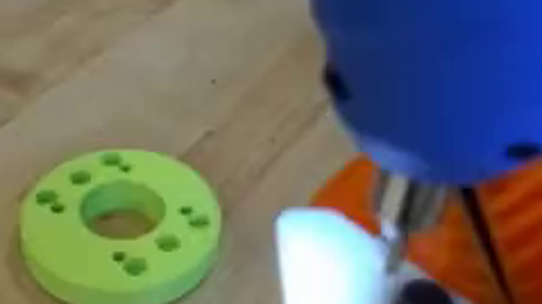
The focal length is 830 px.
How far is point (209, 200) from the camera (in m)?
0.381
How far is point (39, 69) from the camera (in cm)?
48.4
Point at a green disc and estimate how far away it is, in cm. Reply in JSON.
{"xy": [114, 193], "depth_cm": 38.7}
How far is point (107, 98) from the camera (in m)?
0.467
